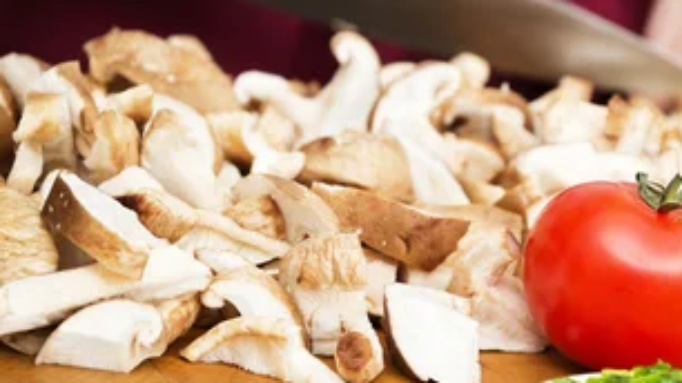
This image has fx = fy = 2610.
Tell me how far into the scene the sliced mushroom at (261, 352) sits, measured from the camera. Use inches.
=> 29.9 inches
